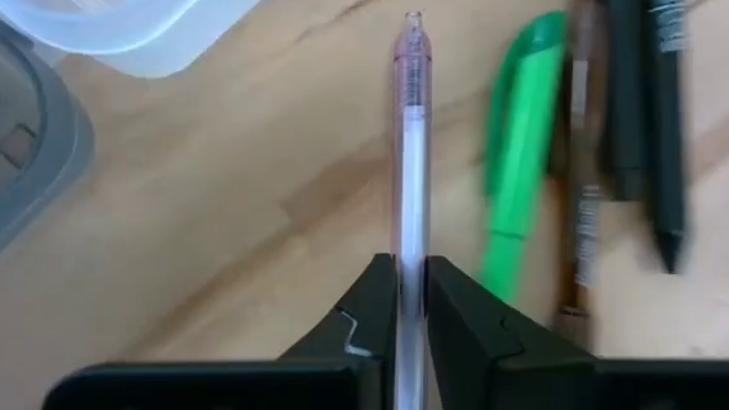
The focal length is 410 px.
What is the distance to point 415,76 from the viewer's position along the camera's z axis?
11.1cm

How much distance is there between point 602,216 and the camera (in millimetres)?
119

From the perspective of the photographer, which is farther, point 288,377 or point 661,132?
point 661,132

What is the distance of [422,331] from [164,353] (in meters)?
0.068

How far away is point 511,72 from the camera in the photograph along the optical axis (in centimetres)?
11.1

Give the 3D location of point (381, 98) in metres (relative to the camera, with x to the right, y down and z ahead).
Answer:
(0.005, -0.030, 0.115)

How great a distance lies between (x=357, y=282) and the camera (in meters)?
0.087

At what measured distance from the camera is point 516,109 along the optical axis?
108 mm

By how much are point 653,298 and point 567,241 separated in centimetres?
3.7

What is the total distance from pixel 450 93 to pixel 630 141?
51mm

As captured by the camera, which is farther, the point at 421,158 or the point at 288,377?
the point at 421,158

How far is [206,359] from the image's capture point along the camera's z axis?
0.109m

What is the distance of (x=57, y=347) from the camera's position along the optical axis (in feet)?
0.349

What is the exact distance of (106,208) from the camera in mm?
108

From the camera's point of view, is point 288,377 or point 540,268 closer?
point 288,377

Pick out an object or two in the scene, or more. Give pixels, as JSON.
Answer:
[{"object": "clear pen", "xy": [410, 160]}]

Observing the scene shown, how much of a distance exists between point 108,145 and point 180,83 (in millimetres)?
25

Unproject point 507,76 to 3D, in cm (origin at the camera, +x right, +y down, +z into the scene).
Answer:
(3.9, -3.5, 11.2)
